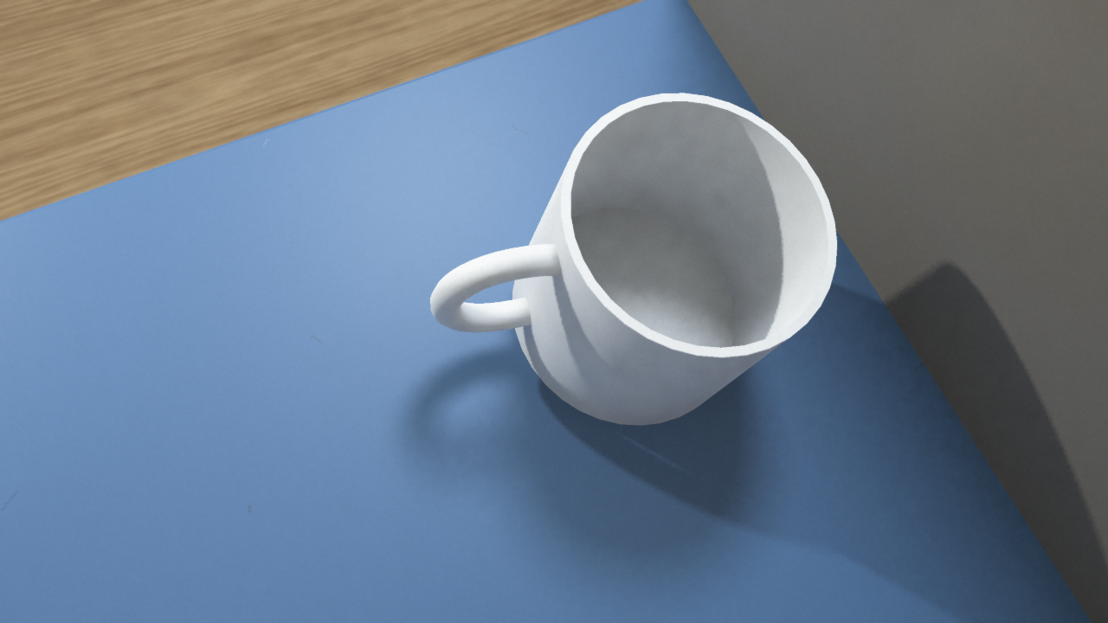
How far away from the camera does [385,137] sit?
38.3 cm

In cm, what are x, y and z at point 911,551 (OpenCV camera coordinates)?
(13.3, 9.0, 37.0)

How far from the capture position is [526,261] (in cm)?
29.7

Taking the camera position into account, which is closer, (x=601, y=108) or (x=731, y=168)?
(x=731, y=168)

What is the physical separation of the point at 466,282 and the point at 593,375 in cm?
5.8

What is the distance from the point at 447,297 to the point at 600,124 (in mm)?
72

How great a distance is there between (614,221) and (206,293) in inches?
6.04

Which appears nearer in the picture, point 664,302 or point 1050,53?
point 1050,53

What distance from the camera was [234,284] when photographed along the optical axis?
0.35 metres

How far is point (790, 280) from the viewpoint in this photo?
336mm

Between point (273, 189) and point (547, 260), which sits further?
point (273, 189)

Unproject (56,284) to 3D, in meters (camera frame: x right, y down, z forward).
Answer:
(-0.169, -0.009, 0.336)

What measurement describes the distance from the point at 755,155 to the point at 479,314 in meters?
0.11

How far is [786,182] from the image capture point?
0.33m

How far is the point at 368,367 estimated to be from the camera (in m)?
0.35

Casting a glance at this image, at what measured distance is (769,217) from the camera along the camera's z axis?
1.139 ft

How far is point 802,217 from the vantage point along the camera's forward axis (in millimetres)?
329
